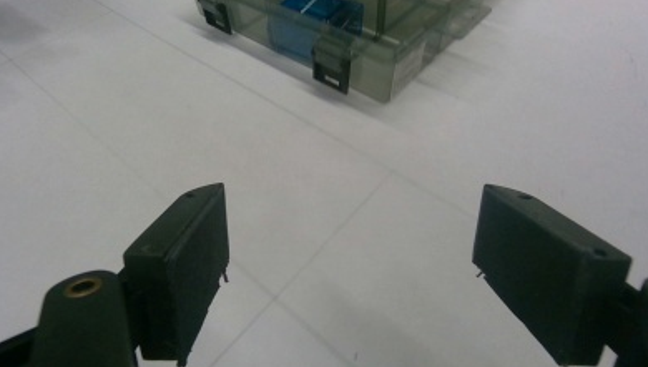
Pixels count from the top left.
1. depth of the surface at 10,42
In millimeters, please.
Roughly 302 mm.
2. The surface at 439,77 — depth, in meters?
Roughly 0.25 m.
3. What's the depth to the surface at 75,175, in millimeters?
Roughly 212 mm.
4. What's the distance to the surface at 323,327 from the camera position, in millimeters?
Roughly 154 mm.
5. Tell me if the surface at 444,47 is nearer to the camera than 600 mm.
Yes.
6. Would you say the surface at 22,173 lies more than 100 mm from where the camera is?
Yes.
